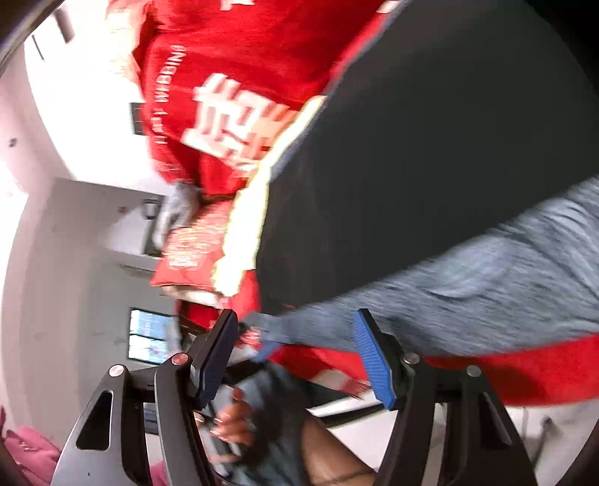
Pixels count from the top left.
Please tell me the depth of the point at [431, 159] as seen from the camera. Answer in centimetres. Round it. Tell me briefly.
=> The point at [431, 159] is at a depth of 10 cm.
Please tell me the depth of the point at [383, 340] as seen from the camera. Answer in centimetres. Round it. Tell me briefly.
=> The point at [383, 340] is at a depth of 9 cm.
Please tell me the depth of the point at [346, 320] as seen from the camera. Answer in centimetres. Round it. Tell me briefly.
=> The point at [346, 320] is at a depth of 15 cm.
